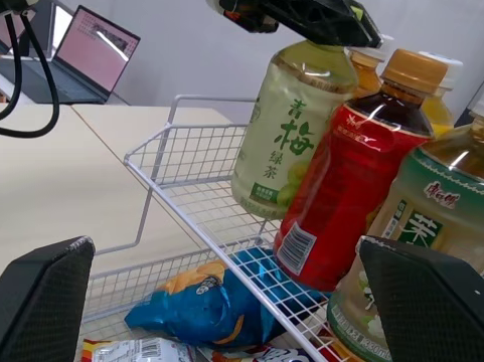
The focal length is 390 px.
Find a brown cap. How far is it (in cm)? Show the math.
Location: (414, 70)
Opposite edges: (389, 61), (441, 80)
Size in pixels = √((441 − 389)² + (80 − 61)²) = 55 px
Actual size ≈ 2.8 cm
Distance from the camera = focal length × actual size ÷ size in pixels = 390 × 2.8 ÷ 55 = 19.9 cm
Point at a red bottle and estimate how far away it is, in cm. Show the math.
Location: (373, 131)
Opposite edges: (289, 274), (426, 57)
Size in pixels = √((426 − 289)² + (274 − 57)²) = 257 px
Actual size ≈ 14.8 cm
Distance from the camera = focal length × actual size ÷ size in pixels = 390 × 14.8 ÷ 257 = 22.5 cm
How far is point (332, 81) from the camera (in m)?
0.235
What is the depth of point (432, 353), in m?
0.073
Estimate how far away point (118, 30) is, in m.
1.197
